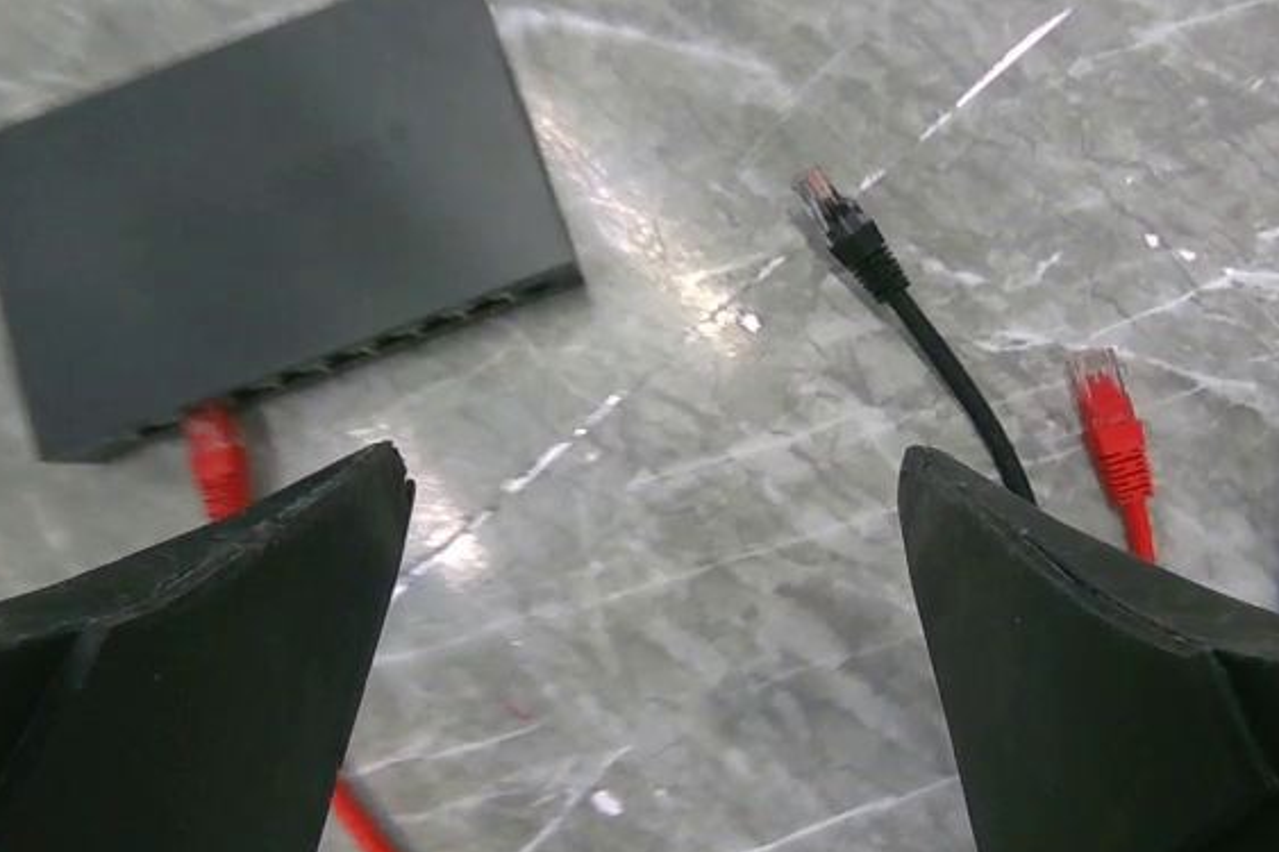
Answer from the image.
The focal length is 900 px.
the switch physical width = 10 centimetres
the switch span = 16 centimetres
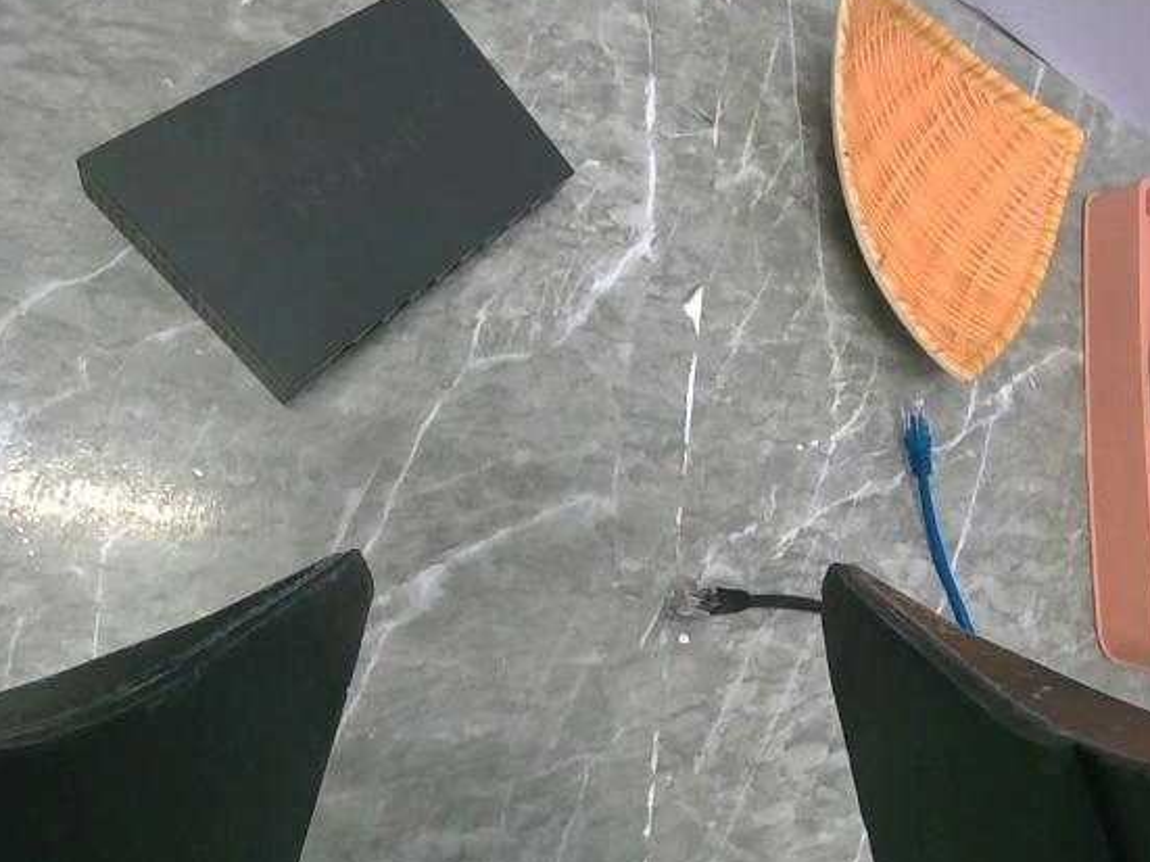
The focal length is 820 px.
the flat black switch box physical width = 10 centimetres
